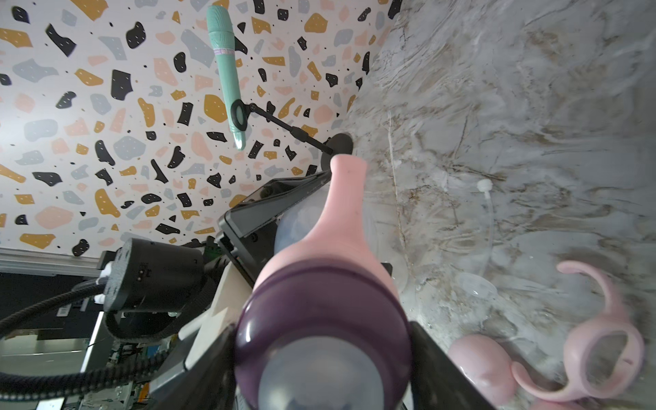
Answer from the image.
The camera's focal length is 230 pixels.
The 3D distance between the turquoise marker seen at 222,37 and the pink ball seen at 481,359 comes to 0.592 meters.
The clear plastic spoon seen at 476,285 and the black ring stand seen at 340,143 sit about 0.432 meters from each other.
